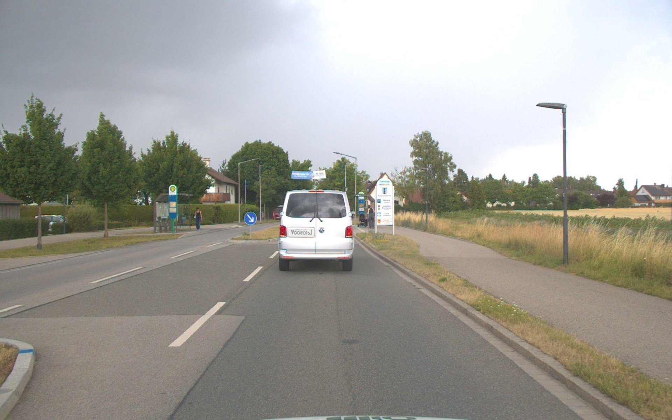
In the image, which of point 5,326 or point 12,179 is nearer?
point 5,326

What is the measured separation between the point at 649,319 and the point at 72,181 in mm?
24100

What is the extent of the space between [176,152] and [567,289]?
1423 inches

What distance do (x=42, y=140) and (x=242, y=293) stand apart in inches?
750

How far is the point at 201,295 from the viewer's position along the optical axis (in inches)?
396

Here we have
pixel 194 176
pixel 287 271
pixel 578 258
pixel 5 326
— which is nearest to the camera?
pixel 5 326

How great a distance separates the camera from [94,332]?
6875 mm

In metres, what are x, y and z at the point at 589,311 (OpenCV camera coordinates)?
(3.78, 1.52, 8.61)

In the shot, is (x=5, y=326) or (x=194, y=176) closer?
(x=5, y=326)

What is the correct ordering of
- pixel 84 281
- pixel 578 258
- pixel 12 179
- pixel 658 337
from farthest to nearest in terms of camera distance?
pixel 12 179 > pixel 578 258 > pixel 84 281 > pixel 658 337

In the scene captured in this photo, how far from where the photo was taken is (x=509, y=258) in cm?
1839

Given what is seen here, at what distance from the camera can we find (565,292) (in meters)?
10.7

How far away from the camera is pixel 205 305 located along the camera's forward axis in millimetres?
8893

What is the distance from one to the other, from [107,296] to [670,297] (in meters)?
9.84

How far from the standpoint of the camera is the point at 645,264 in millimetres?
11864

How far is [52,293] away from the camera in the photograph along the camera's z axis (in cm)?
1015

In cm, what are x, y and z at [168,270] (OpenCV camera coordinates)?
(-436, 152, 1423)

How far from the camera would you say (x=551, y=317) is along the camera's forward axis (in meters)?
7.97

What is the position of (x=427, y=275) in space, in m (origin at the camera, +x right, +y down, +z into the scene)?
(1.89, 1.46, 12.46)

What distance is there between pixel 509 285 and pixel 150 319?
7100mm

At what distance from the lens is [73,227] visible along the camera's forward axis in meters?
39.8

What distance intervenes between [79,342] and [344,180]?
6971cm

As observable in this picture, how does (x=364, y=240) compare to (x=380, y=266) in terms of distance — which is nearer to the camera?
(x=380, y=266)
